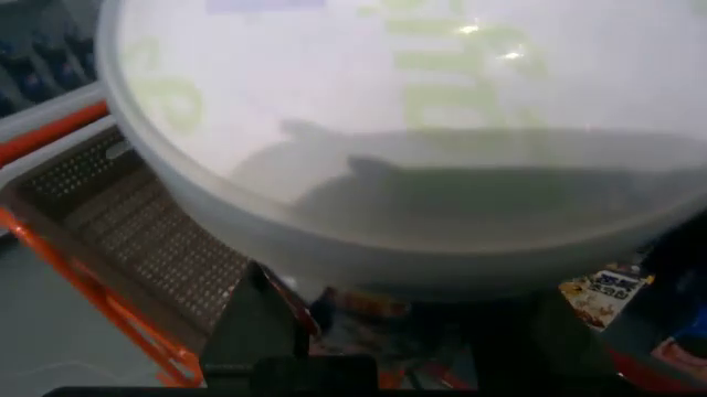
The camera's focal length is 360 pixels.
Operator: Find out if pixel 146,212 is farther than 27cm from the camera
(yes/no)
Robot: yes
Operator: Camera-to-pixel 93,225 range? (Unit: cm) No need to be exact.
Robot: ~56cm
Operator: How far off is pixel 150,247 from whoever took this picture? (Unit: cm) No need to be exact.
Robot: ~53cm
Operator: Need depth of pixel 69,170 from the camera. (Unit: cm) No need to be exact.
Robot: ~56cm
